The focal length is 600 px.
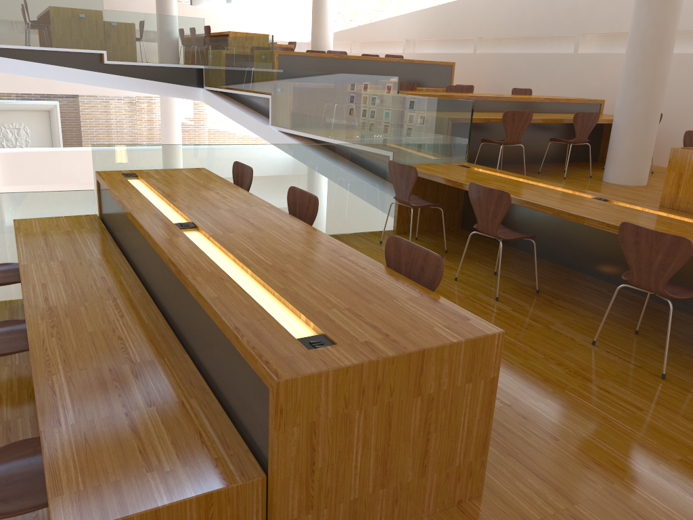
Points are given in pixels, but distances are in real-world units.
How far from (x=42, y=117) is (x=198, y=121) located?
11.6 feet

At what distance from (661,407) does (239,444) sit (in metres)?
1.93

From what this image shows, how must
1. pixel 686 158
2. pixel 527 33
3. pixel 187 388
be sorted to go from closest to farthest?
pixel 187 388 < pixel 686 158 < pixel 527 33

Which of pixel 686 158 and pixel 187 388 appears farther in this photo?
pixel 686 158

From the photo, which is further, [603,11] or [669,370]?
[603,11]

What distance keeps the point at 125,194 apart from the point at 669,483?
2.99m

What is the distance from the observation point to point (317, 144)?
4.84 meters

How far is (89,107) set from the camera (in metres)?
14.0

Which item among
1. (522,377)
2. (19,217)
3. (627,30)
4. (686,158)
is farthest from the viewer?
(627,30)

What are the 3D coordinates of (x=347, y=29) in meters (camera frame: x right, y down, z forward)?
(0.02, -5.43, 14.13)

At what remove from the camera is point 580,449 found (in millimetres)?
2307

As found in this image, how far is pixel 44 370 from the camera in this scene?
6.88 ft

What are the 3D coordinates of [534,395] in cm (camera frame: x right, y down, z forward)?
(84, 61, 268)

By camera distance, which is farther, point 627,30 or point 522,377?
point 627,30

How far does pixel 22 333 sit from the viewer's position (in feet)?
9.51

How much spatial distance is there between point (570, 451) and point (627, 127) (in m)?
4.66

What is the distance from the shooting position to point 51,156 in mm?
13639

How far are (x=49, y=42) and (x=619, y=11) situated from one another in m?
8.27

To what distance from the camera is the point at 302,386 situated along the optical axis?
5.01 ft

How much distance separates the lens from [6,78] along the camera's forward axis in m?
12.8

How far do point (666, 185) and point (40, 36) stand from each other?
8976 millimetres

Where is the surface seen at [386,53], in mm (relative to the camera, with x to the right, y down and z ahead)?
(848, -4427, 12850)

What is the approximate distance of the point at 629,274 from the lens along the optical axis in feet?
10.4
